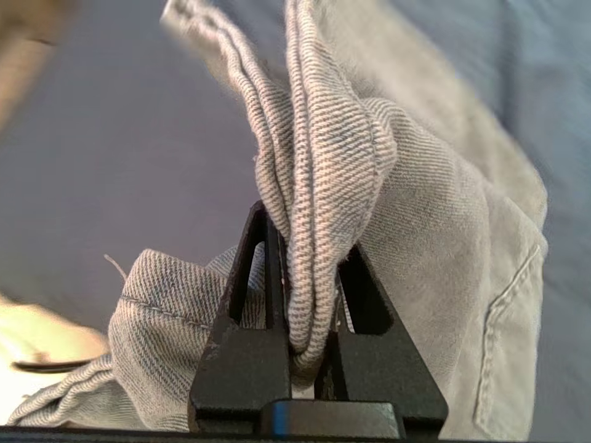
What distance separates the surface at 75,204 from the camera? Tell me briefly. Answer: 46.8cm, roughly.
What distance separates the surface at 98,41 from the camera? Tell me briefly. Answer: 53.5cm, roughly.
What distance separates the surface at 115,285 from the camera? Tell me briefly. Answer: 45.4cm, roughly.
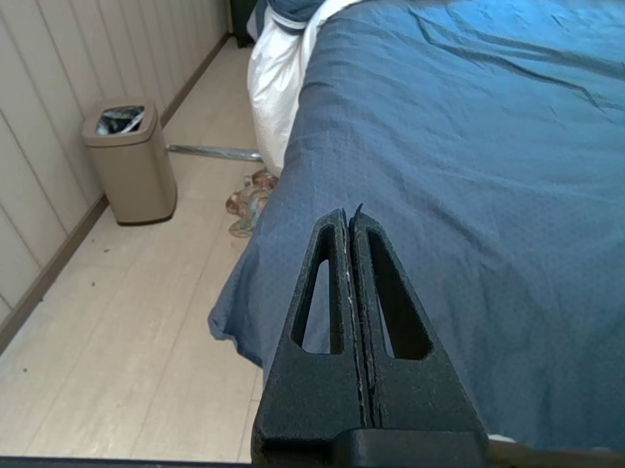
What distance separates the surface at 30,106 from the camera? Tell me briefly. Answer: 103.7cm, roughly.
What distance separates the surface at 133,290 from the camera? Tell me briefly. Answer: 117.2cm, roughly.
What distance separates the surface at 466,367 from the camera? Tell me briefly. Answer: 44.0cm, roughly.
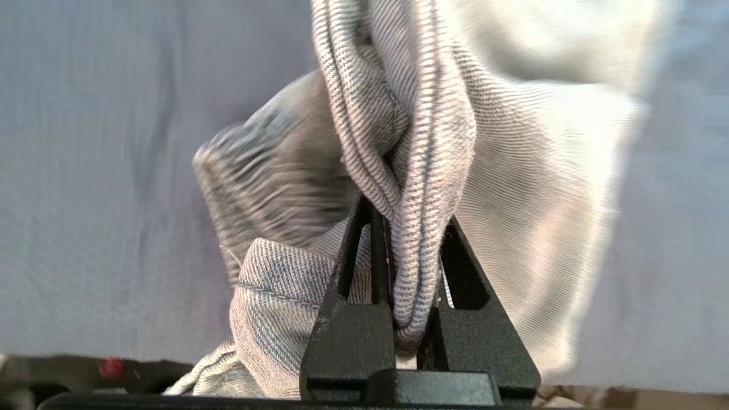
What distance separates the surface at 136,131 from the camera? Tell me briefly. Answer: 21.5cm, roughly.
What distance separates the surface at 710,105 from the camera? Tell me briefly. Answer: 34.4cm, roughly.
What distance separates the surface at 17,343 from the camera? Tell me briefly. Answer: 22.3cm, roughly.
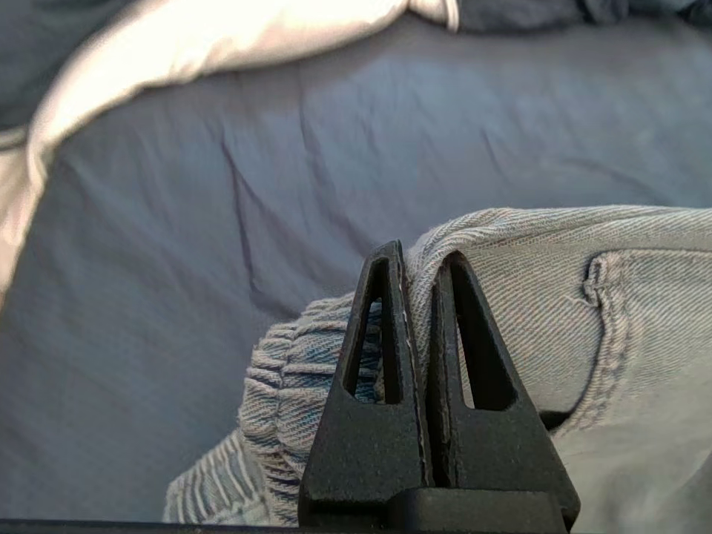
What distance separates the surface at 15,234 from the camera? Tell me briefly. Answer: 60.0cm, roughly.
What distance separates the surface at 6,228 from the camera? Tell me briefly. Answer: 60.3cm, roughly.
What distance separates the surface at 612,270 from the camera? Tell me briefly. Answer: 16.8cm, roughly.
